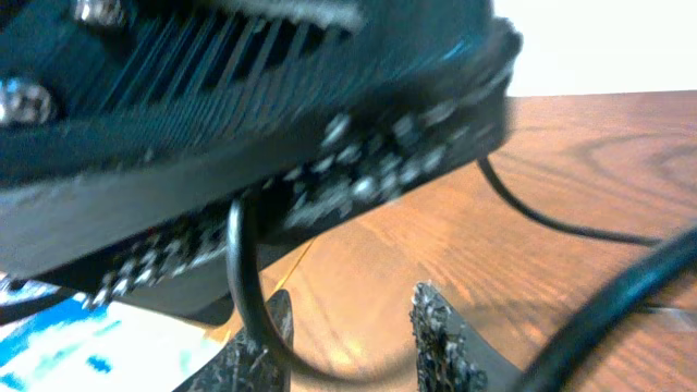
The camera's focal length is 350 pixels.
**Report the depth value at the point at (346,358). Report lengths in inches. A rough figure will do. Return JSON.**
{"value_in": 24}

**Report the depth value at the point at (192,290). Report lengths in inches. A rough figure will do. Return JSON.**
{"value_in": 3}

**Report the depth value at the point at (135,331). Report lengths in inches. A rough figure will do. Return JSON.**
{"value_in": 33}

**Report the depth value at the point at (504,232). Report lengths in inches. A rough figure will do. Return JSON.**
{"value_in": 20}

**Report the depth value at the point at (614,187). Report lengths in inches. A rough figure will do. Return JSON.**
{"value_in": 16}

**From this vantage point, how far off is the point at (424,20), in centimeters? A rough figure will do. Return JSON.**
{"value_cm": 4}

